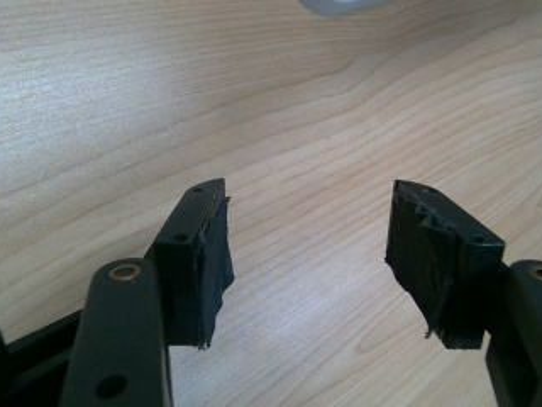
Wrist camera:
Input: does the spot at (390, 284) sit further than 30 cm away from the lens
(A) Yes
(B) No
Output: B
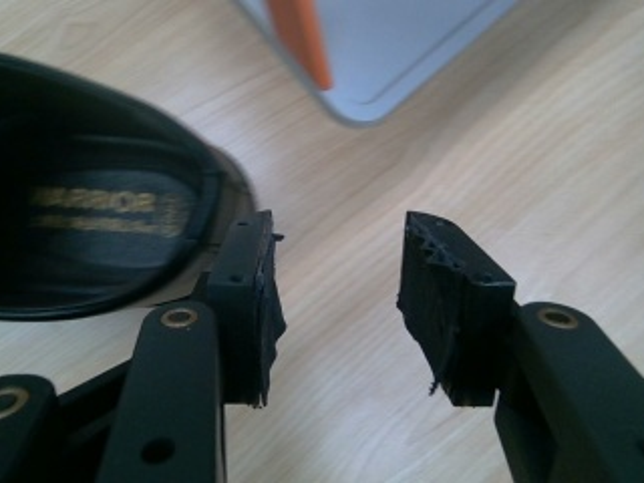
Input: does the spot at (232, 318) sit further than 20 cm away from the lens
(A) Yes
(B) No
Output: B
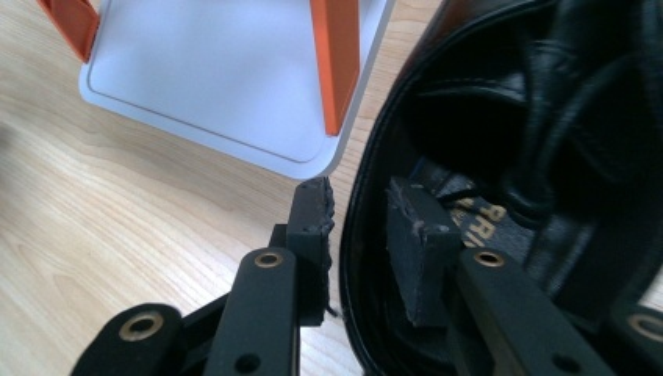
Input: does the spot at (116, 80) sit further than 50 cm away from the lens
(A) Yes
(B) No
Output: B
